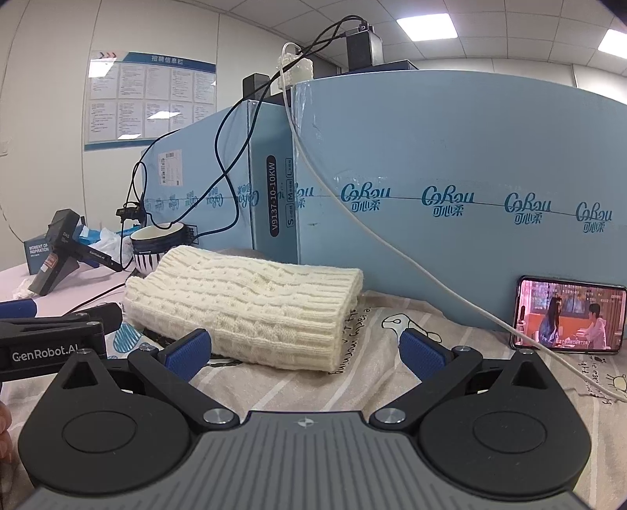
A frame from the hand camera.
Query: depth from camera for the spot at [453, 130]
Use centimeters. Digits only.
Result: 24.2
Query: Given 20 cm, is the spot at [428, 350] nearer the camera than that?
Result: Yes
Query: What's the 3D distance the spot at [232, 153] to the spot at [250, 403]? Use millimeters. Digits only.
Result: 339
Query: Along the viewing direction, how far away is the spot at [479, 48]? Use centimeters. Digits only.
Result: 242.7
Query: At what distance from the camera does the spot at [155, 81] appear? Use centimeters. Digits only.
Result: 178.6
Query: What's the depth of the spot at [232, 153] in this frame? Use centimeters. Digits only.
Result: 39.9
